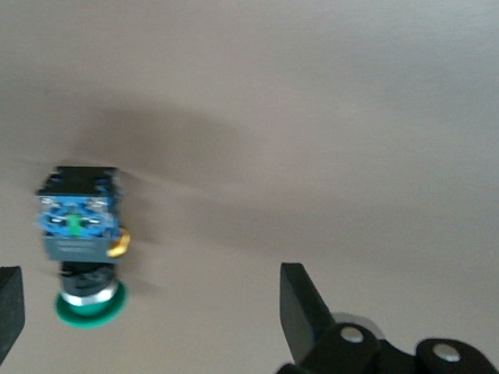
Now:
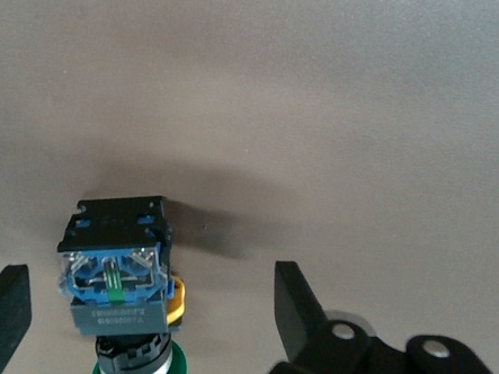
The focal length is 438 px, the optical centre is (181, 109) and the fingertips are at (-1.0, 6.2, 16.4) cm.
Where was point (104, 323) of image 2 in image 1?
[65, 251]
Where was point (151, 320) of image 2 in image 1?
[98, 252]
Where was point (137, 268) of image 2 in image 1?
[91, 212]
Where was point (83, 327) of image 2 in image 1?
[50, 253]
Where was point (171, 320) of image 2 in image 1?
[115, 254]
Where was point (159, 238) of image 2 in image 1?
[110, 194]
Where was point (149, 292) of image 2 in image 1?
[98, 230]
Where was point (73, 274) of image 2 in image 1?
[45, 213]
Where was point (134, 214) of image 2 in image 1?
[93, 177]
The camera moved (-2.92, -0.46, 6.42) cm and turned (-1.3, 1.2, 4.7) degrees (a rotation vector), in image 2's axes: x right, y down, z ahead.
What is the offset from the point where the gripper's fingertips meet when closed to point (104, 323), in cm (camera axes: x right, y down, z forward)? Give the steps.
Same point in image 1: (65, 251)
Lens distortion: small
With the camera's turn undone = (65, 251) rotated by (1.3, -1.2, -4.7) degrees = (68, 250)
Shift in y = 250 - 323 = -73 px
Pixels from centre = 250 - 109 = 141 px
Depth = (focal length * move down - pixels from centre * move ahead) / shift = (438 * (-0.46) - 141 * 6.42) / (-73) = (-201.48 - 905.22) / (-73) = -1106.7 / (-73) = 15.2 cm
Right of the camera = (x - centre x) * depth / focal length = (104 - 181) * 15.2 / 438 = -2.7 cm
Down from the camera = (y - centre y) * depth / focal length = (323 - 109) * 15.2 / 438 = 7.4 cm
From the fingertips = (right, down, depth) - fingertips = (-2.7, 7.4, 15.2) - (-1.0, 6.2, 16.4) = (-1.7, 1.2, -1.2) cm
Would closing now pinch that exact spot? maybe
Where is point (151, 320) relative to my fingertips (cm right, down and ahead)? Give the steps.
Same point in image 1: (98, 252)
Lens distortion: small
With the camera's turn undone = (98, 252) rotated by (1.3, -1.2, -4.7) degrees = (101, 248)
Shift in y = 248 - 320 = -72 px
Pixels from centre = 248 - 109 = 139 px
Depth = (focal length * move down - pixels from centre * move ahead) / shift = (438 * (-0.46) - 139 * 6.42) / (-72) = (-201.48 - 892.38) / (-72) = -1093.86 / (-72) = 15.2 cm
Right of the camera = (x - centre x) * depth / focal length = (151 - 181) * 15.2 / 438 = -1.0 cm
Down from the camera = (y - centre y) * depth / focal length = (320 - 109) * 15.2 / 438 = 7.3 cm
From the fingertips = (right, down, depth) - fingertips = (-1.0, 7.3, 15.2) - (-1.0, 6.2, 16.4) = (0.0, 1.1, -1.2) cm
Would closing now pinch that exact spot? yes
